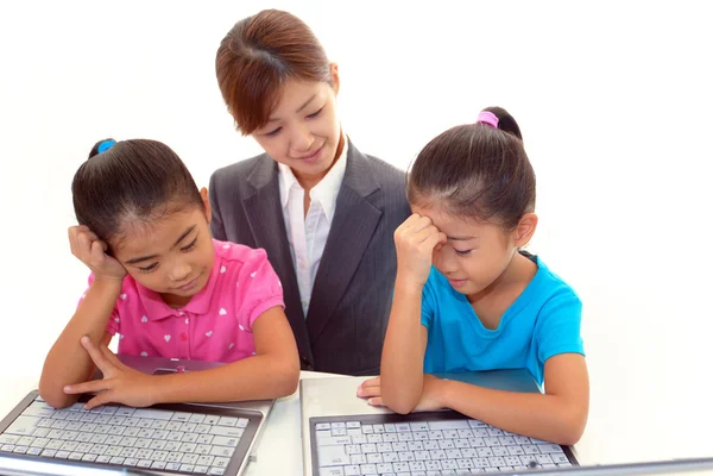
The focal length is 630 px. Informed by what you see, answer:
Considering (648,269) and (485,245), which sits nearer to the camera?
(485,245)

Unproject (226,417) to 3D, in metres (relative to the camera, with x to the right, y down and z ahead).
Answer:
(-0.20, 0.28, 0.98)

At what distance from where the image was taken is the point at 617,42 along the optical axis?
2.00 m

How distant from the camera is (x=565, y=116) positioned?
2.11m

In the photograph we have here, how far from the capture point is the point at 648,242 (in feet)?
7.10

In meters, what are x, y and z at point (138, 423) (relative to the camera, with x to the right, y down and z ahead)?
(-0.34, 0.29, 0.98)

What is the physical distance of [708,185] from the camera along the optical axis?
6.76 ft

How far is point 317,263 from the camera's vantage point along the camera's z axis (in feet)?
5.27

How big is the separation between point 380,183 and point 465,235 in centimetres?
53

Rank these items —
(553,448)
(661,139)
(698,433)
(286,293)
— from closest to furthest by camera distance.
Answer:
(553,448) → (698,433) → (286,293) → (661,139)

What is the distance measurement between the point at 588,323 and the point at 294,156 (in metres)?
1.41

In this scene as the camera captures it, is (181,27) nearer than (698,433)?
No

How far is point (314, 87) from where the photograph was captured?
131cm

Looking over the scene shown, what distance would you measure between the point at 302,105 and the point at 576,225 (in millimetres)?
1289

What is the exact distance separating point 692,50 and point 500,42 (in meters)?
0.59

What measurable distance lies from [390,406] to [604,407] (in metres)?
1.22

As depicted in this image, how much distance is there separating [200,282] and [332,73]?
55cm

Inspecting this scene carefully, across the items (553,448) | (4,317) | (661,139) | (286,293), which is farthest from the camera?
(4,317)

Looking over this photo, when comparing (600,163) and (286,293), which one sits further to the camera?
(600,163)

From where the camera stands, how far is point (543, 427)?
3.04 ft

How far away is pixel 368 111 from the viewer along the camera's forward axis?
2234 mm

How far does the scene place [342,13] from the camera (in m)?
2.13

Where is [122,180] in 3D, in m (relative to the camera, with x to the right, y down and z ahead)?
(-0.41, -0.10, 1.11)
